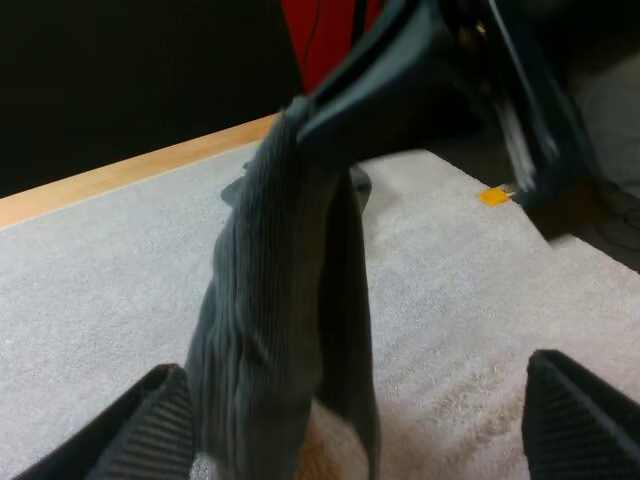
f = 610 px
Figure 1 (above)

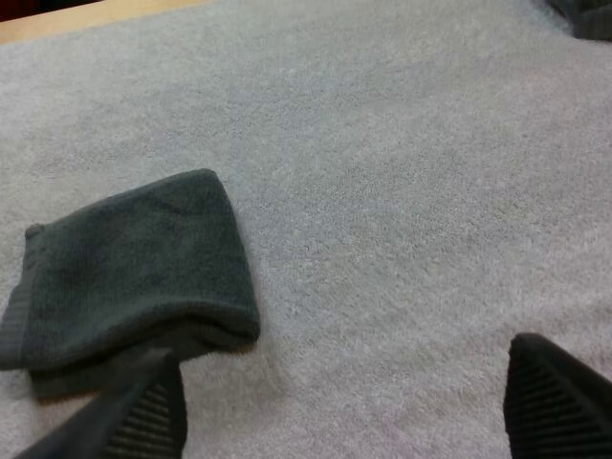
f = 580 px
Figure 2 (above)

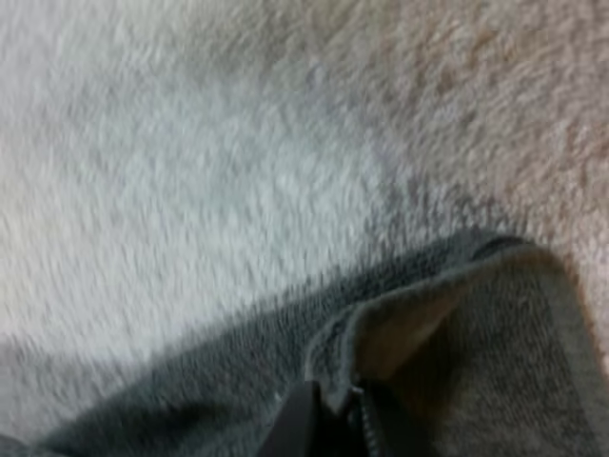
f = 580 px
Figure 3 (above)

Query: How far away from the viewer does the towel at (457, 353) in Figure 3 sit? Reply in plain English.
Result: 13.4 centimetres, roughly.
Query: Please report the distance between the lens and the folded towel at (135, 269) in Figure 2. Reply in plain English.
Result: About 35.2 centimetres.
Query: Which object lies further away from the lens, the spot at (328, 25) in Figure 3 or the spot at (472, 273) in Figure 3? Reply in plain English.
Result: The spot at (328, 25) in Figure 3 lies farther out.
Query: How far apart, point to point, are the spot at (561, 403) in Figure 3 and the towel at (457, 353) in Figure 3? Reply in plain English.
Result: They're about 2.7 centimetres apart.
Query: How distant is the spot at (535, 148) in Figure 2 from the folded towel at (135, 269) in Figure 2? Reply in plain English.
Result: Close to 30.6 centimetres.
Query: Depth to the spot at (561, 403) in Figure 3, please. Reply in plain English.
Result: 13.5 centimetres, roughly.
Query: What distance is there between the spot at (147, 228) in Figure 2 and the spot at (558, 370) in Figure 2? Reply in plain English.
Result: Approximately 32.0 centimetres.
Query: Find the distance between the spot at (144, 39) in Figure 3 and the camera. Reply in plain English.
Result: Its depth is about 18.3 centimetres.
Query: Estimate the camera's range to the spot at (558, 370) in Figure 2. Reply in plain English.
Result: Roughly 8.5 centimetres from the viewpoint.
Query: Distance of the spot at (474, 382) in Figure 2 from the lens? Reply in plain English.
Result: Approximately 32.9 centimetres.
